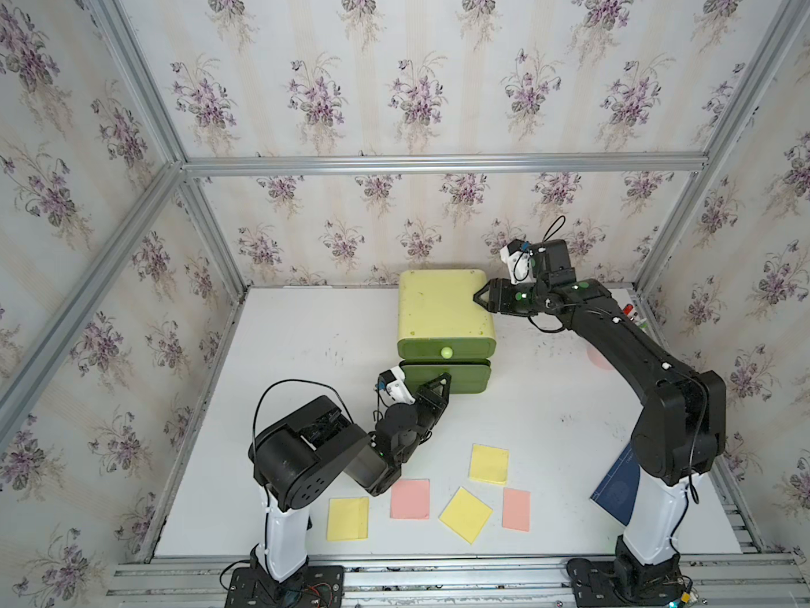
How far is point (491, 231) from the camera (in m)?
1.145
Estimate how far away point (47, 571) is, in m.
0.640
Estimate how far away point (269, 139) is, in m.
0.936
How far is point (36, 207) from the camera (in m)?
0.628
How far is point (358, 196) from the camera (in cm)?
105.7
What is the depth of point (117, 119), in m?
0.785
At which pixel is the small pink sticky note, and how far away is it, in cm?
(516, 507), 85.1 cm
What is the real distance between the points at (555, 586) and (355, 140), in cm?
99.1
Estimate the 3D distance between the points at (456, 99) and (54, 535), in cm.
105.2
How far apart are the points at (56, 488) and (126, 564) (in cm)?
23.9
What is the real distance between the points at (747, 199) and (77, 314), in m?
1.270
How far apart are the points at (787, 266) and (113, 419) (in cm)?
130.6
